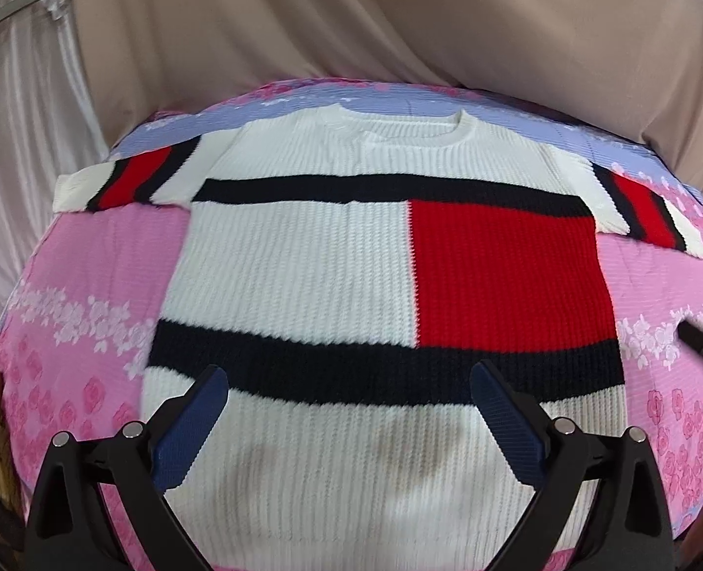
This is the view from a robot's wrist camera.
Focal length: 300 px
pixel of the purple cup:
Not in this picture.
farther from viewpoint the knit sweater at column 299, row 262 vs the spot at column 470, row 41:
The spot at column 470, row 41.
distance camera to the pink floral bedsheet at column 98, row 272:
29 centimeters.
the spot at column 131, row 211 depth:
35 centimeters.
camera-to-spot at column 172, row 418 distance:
7 centimeters.
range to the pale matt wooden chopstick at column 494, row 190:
Not in frame.
